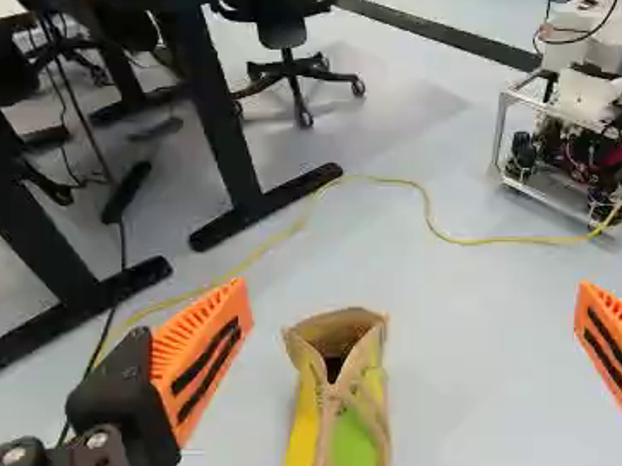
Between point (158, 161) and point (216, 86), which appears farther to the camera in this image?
point (158, 161)

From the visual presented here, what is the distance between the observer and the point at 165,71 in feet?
8.171

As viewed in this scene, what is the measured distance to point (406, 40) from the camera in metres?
2.519

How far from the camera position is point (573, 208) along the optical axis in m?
1.180

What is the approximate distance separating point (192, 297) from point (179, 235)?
0.930ft

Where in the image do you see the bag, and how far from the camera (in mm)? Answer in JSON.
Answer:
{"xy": [362, 436], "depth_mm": 848}

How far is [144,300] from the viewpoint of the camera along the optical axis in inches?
52.83

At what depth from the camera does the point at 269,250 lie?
1.397 m

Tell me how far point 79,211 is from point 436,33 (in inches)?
87.85

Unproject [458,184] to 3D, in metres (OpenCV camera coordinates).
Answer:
(0.555, -0.186, 1.471)

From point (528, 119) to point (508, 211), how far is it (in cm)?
56.4

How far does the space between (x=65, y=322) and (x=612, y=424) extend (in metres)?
1.403

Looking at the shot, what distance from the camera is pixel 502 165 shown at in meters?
1.393

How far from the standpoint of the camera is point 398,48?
2.433 meters

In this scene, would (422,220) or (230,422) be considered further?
(422,220)

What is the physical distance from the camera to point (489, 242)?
4.113 feet

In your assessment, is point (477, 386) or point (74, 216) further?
point (74, 216)

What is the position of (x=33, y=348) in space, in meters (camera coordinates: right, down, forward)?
(-0.699, 0.294, 1.274)
